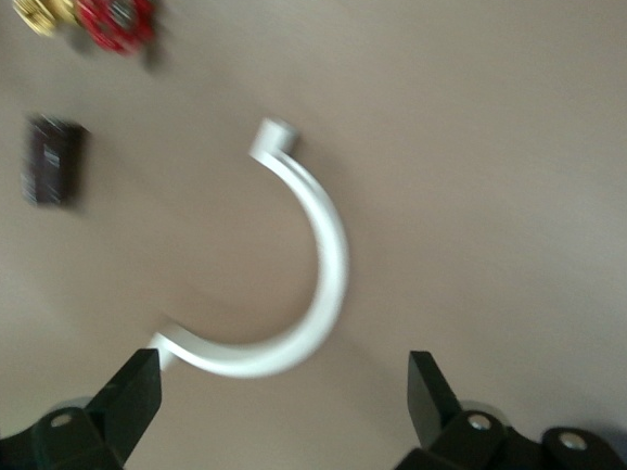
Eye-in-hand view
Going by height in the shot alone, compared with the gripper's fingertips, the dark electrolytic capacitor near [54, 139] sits higher.
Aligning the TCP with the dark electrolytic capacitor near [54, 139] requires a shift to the left.
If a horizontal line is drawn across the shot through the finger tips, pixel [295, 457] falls below it.
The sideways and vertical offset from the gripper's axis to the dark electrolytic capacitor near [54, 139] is 16.8 centimeters left and 10.3 centimeters up.
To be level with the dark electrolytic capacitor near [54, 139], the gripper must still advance 13.5 centimeters.
